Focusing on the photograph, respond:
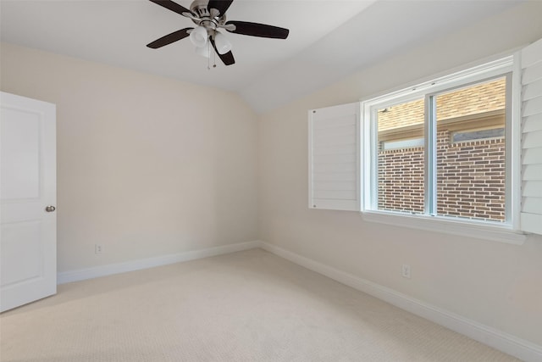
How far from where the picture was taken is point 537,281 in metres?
1.63

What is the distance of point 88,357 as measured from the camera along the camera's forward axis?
171 cm

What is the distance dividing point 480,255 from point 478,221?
256 mm

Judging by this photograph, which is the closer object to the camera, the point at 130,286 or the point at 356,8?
the point at 356,8

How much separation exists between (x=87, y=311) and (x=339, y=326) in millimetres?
2302

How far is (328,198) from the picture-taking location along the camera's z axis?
9.64 ft

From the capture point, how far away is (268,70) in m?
3.45

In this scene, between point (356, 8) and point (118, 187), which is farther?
point (118, 187)

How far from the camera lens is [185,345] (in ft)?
6.04

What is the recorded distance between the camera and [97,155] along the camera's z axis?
10.4 ft

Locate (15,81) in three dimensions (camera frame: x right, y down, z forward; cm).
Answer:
(-284, -110, 274)

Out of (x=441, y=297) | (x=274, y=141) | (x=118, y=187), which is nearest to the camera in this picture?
(x=441, y=297)

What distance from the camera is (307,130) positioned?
11.4 ft

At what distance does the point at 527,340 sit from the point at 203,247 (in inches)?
143

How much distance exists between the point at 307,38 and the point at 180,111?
216 cm

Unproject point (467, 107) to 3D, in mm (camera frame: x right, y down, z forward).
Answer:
(1644, -615, 2059)

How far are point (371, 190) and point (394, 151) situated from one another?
48 cm

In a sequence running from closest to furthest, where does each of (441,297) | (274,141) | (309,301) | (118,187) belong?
1. (441,297)
2. (309,301)
3. (118,187)
4. (274,141)

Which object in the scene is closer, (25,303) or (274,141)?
(25,303)

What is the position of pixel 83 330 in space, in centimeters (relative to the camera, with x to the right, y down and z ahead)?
(-154, 122, 202)

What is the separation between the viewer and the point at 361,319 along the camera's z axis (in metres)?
2.19

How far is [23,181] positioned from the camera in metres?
2.45

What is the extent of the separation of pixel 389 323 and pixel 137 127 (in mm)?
3731
